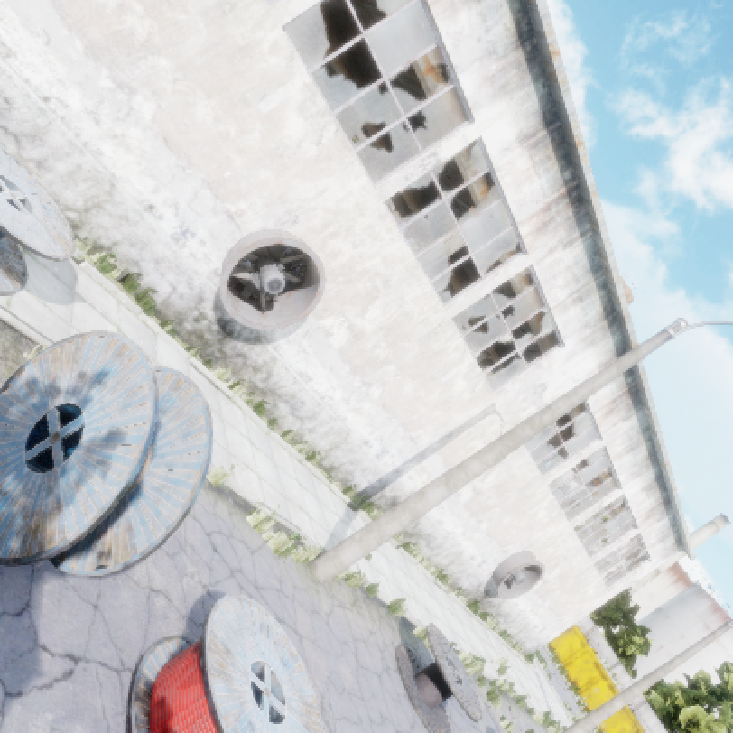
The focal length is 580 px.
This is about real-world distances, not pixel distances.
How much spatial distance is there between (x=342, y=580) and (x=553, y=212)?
397 inches

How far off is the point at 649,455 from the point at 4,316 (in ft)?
75.0

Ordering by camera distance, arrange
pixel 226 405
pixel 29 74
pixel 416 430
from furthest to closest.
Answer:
pixel 416 430
pixel 226 405
pixel 29 74

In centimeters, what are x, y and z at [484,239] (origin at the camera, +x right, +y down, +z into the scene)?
(590, -638, 2779)

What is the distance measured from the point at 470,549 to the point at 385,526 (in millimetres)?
11984

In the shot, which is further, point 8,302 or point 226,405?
point 226,405

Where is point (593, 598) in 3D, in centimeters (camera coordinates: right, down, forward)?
(1138, 1138, 2977)

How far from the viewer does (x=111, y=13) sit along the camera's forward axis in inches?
347

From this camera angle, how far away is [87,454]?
514 cm

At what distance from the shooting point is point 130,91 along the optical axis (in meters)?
9.59

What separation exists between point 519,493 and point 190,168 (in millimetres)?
16345

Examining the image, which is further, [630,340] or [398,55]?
[398,55]

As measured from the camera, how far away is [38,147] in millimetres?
9713

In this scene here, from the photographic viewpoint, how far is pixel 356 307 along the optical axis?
1399 cm

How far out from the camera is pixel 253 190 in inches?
447

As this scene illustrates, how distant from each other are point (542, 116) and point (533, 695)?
2439 centimetres

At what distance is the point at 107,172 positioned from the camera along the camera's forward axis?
10304mm

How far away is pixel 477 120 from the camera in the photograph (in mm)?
11954

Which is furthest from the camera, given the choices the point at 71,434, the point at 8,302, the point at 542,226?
the point at 542,226

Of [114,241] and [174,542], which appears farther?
[114,241]

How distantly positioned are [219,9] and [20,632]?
9.13 meters

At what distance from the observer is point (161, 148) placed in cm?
1033

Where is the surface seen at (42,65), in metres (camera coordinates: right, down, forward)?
(-5.17, -4.84, 9.00)
